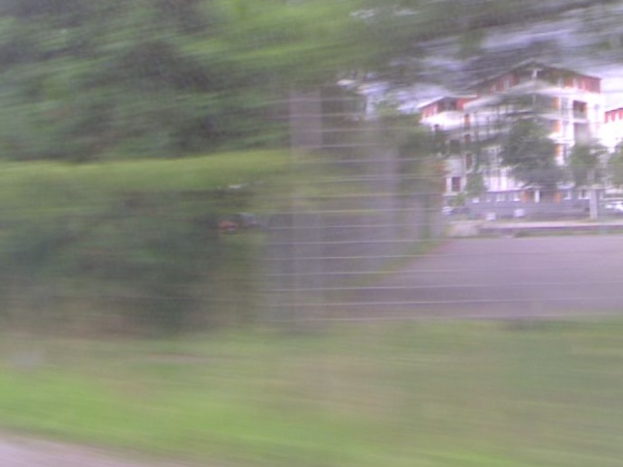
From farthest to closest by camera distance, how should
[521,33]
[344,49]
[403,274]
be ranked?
1. [403,274]
2. [521,33]
3. [344,49]

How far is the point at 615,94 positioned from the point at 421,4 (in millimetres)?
4923

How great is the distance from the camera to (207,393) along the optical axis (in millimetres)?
7562

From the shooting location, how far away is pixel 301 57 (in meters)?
8.09

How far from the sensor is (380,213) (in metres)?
25.8

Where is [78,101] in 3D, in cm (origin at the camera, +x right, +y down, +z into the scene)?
(-280, -159, 1265)

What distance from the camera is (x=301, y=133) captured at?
15.7 metres

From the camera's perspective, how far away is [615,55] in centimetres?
1107

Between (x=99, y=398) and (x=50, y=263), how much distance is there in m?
5.86

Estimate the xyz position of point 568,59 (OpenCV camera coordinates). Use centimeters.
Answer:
(223, -146, 801)

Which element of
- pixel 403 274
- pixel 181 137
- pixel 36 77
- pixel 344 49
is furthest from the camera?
pixel 403 274

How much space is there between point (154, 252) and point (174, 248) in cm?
79

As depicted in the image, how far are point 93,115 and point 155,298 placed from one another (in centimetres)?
240

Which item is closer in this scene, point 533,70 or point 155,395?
point 155,395

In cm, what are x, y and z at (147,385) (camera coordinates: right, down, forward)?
(-124, 115, 796)

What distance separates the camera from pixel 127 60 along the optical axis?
13.0 metres

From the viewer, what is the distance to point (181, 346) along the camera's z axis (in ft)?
38.0

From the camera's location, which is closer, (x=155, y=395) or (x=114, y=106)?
(x=155, y=395)

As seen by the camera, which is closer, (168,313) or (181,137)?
(168,313)

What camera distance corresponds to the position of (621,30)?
1073cm

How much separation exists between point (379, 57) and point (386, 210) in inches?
759

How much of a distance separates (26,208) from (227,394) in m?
2.16

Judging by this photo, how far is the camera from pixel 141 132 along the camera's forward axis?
1266 centimetres
